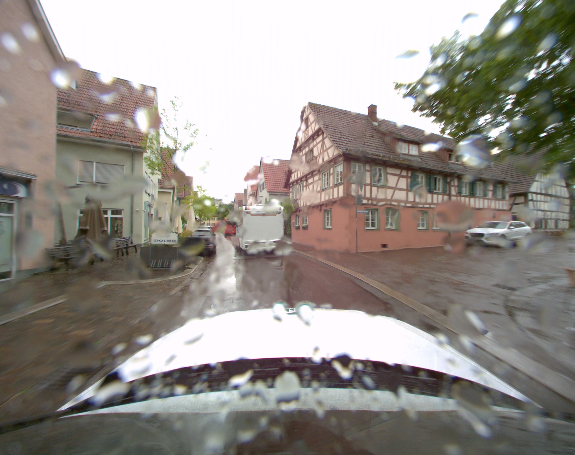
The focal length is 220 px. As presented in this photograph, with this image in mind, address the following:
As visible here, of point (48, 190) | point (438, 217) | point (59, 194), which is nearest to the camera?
point (48, 190)

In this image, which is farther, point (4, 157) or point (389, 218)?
point (389, 218)

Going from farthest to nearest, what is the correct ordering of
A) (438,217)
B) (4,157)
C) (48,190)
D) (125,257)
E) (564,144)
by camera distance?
(438,217), (125,257), (48,190), (4,157), (564,144)

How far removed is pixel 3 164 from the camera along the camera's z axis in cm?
573

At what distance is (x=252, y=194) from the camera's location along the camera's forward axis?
41.2 m

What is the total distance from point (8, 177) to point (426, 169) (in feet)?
62.0

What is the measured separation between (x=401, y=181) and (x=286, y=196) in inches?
654

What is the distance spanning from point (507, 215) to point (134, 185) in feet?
92.7

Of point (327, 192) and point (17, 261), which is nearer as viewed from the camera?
point (17, 261)

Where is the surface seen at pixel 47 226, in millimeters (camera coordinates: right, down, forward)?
(-7743, 13, 6831)

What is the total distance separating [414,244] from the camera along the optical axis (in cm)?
1381

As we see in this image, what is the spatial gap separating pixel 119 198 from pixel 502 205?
28.4 meters

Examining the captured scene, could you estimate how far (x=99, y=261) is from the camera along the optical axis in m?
8.76

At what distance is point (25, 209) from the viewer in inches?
246

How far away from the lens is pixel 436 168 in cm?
1400

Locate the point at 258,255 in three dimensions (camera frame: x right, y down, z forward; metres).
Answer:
(-1.70, 1.50, 11.22)

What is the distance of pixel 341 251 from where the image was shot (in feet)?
39.5

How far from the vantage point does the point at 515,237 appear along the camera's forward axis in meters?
13.9

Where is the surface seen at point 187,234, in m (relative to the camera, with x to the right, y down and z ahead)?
(-4.37, 0.35, 9.05)

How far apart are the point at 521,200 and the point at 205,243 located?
1093 inches

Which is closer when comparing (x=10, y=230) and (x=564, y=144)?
(x=564, y=144)

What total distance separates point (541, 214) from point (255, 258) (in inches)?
1091

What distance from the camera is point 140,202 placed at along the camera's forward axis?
14.1 metres
